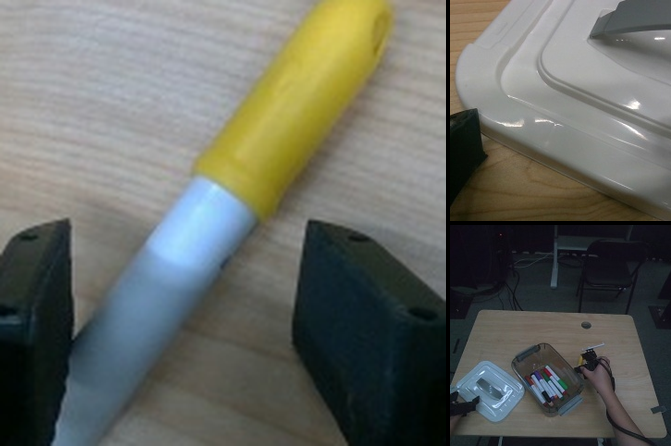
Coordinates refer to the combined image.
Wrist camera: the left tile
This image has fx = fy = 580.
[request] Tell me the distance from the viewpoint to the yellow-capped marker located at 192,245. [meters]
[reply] about 0.103 meters
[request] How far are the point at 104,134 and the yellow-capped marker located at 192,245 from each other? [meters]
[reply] about 0.037 meters
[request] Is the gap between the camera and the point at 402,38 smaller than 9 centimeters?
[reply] no
